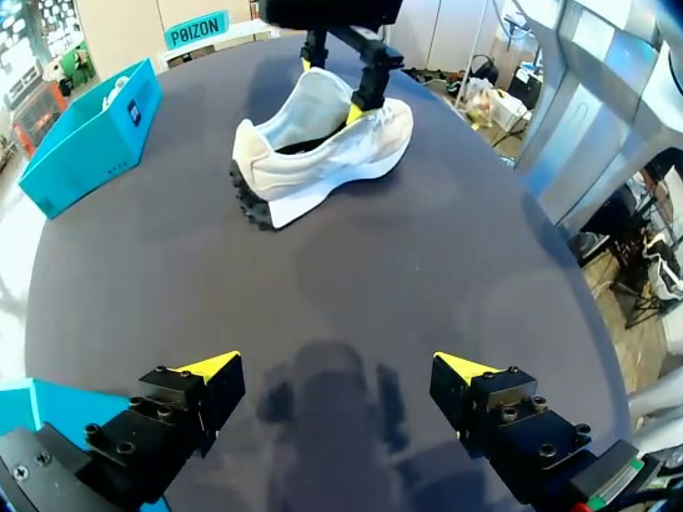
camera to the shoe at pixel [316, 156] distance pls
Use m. 0.262 m
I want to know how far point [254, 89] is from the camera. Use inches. 19.4 in
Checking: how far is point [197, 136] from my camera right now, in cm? 40.4 cm
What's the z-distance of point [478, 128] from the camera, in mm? 1762 mm
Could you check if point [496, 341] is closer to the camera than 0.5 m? Yes
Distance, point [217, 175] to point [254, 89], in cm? 29.7 cm
